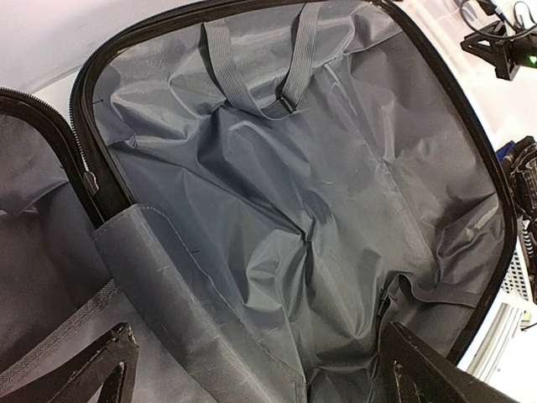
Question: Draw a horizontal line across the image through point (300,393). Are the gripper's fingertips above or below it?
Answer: In the image, the gripper's fingertips are above point (300,393).

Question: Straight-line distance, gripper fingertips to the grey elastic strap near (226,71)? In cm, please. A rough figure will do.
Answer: Around 23 centimetres, I'd say.

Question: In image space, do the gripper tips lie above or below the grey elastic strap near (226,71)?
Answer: The gripper tips appear below the grey elastic strap near (226,71) in the image.

